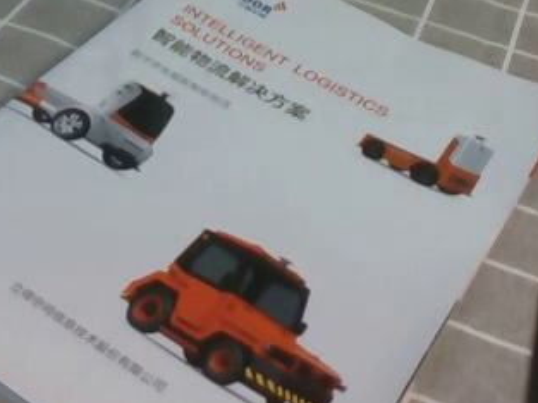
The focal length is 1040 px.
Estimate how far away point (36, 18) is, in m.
0.553
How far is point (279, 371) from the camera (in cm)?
39.3
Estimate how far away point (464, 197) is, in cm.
47.8
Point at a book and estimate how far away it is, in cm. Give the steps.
Pixel: (210, 240)
Edge pixels: (23, 86), (436, 334)
Apparent size = sqrt((436 - 23)**2 + (334 - 86)**2) = 482 px
True size ~ 22.0 cm
Depth = focal length * true size / apparent size = 1040 * 22.0 / 482 = 47.5 cm
